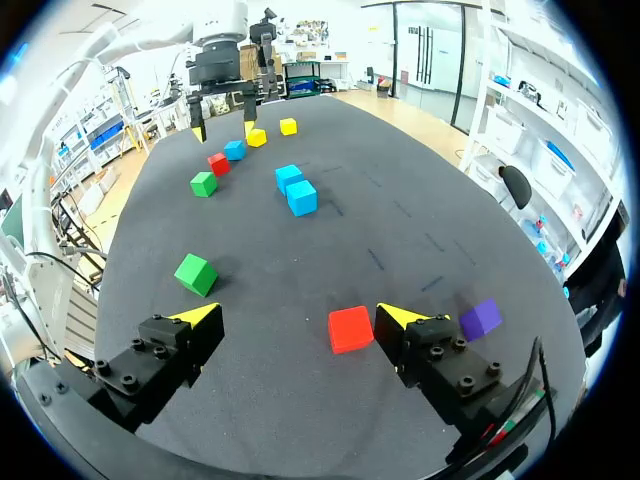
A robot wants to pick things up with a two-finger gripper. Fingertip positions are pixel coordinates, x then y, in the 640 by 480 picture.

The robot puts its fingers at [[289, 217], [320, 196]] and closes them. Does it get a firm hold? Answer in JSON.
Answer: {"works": true}

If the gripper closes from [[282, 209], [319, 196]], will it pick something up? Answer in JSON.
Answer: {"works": true}

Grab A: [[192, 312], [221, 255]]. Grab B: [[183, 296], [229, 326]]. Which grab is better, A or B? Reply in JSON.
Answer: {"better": "A", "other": "finger_hits_object"}

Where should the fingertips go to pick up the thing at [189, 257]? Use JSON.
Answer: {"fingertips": [[178, 291], [222, 266]]}

